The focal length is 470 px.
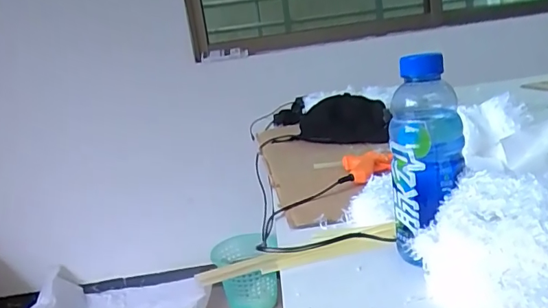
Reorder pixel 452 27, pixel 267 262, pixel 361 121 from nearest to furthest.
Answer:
1. pixel 267 262
2. pixel 361 121
3. pixel 452 27

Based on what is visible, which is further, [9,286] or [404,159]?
[9,286]

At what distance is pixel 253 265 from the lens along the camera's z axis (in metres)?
0.523

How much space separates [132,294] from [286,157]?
4.501 feet

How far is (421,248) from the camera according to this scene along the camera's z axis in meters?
0.439

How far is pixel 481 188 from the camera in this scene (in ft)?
1.389

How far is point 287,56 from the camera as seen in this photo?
2251mm

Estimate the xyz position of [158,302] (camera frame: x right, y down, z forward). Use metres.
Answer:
(-0.526, 0.676, 2.158)

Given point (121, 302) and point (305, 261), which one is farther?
point (121, 302)

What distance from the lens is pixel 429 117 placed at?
1.525ft

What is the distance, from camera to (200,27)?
1.851 metres

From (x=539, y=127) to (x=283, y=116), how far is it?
105.1 centimetres

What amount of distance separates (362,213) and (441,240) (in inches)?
7.38

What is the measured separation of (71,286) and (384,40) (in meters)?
2.002

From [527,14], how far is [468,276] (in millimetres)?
2574

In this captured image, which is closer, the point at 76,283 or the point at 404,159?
the point at 404,159

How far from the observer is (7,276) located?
2215mm

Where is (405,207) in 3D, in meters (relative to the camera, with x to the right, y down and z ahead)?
(0.134, 0.054, 0.484)

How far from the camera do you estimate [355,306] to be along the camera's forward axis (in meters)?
0.429

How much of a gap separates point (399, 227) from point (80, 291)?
212.1cm

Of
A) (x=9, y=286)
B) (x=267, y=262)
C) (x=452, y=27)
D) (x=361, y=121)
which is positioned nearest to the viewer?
(x=267, y=262)

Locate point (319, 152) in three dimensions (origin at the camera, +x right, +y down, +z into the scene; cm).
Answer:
(11.2, -0.3, 116.6)

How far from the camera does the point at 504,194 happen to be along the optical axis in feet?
1.329
